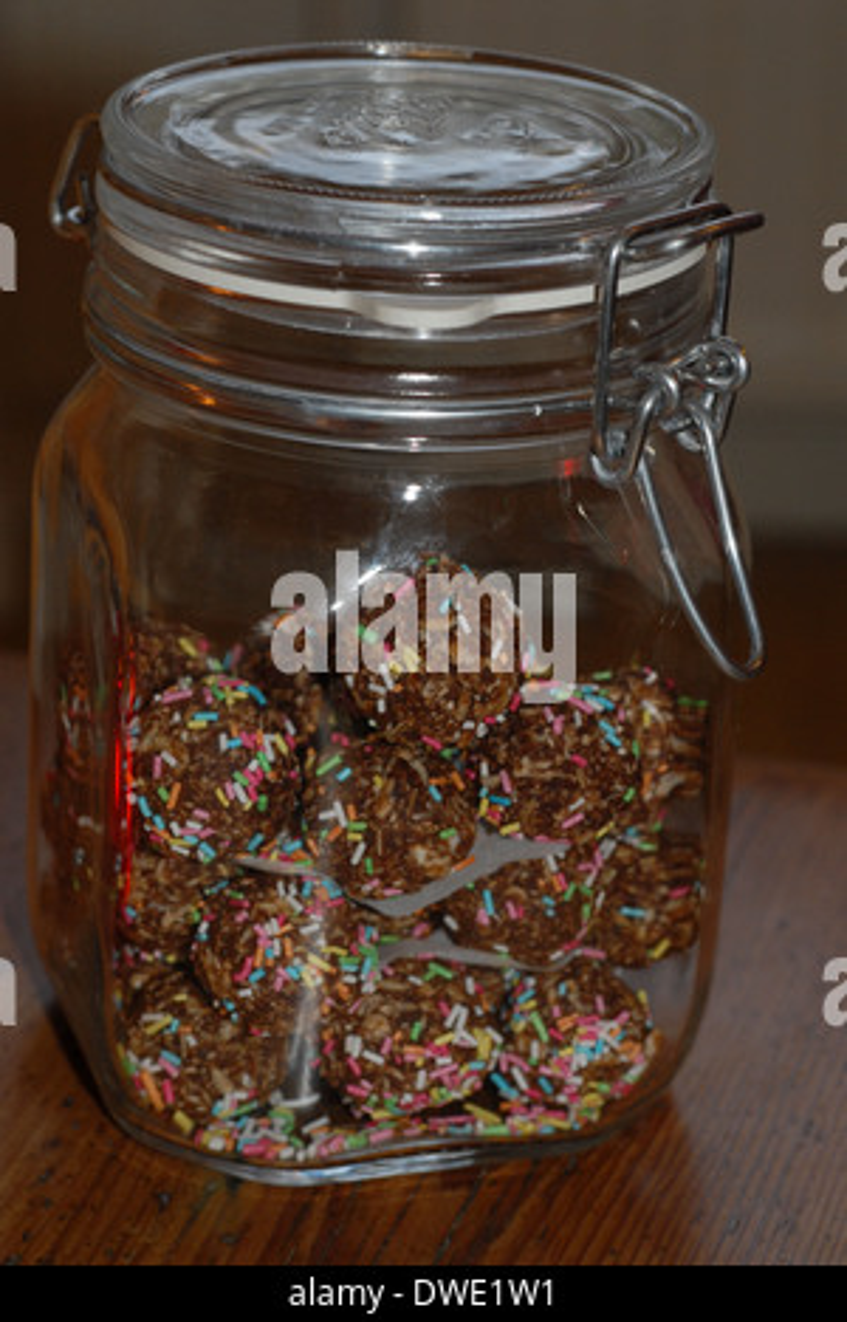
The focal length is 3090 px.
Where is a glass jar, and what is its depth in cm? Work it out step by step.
Location: (337, 580)
Endpoints: (362, 1173), (405, 46)
Span in the image = sqrt((405 - 362)**2 + (1173 - 46)**2) = 1128 px
Physical span ~ 18.8 cm
Depth = focal length * physical span / span in the image = 3090 * 18.8 / 1128 = 51.5 cm
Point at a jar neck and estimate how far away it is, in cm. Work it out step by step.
Location: (379, 357)
Endpoints: (91, 340), (684, 351)
Span in the image = sqrt((684 - 91)**2 + (351 - 340)**2) = 593 px
Physical span ~ 9.5 cm
Depth = focal length * physical span / span in the image = 3090 * 9.5 / 593 = 49.5 cm
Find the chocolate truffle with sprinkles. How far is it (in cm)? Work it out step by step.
Location: (444, 682)
Endpoints: (405, 738), (478, 574)
Span in the image = sqrt((478 - 405)**2 + (738 - 574)**2) = 180 px
Physical span ~ 2.9 cm
Depth = focal length * physical span / span in the image = 3090 * 2.9 / 180 = 49.8 cm
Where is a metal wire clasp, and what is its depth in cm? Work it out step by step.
Location: (679, 408)
Endpoints: (667, 216), (729, 673)
Span in the image = sqrt((729 - 667)**2 + (673 - 216)**2) = 461 px
Physical span ~ 7.4 cm
Depth = focal length * physical span / span in the image = 3090 * 7.4 / 461 = 49.6 cm
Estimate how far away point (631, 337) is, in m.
0.501
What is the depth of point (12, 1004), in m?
0.575
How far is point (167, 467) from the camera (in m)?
0.520
